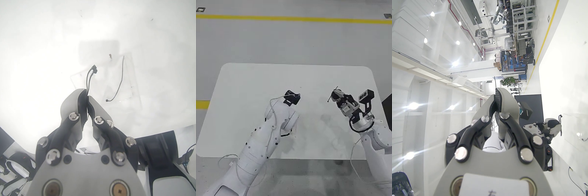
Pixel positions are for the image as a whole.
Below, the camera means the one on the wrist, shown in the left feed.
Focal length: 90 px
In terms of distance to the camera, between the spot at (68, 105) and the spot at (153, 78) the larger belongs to the spot at (153, 78).
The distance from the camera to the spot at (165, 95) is 180 mm.
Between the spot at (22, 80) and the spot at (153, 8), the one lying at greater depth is the spot at (22, 80).
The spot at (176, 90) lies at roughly 173 mm from the camera.
